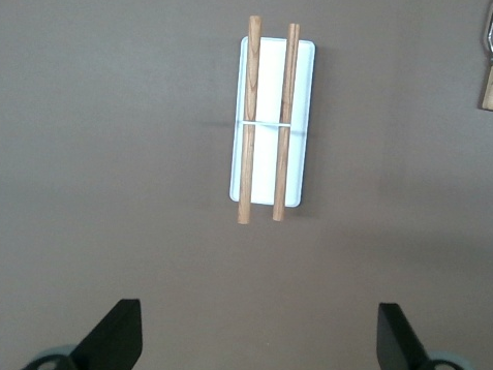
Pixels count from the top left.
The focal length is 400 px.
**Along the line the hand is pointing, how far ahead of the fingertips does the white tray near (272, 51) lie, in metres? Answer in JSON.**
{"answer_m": 0.403}

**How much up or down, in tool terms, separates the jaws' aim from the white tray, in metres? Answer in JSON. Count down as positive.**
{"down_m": -0.196}

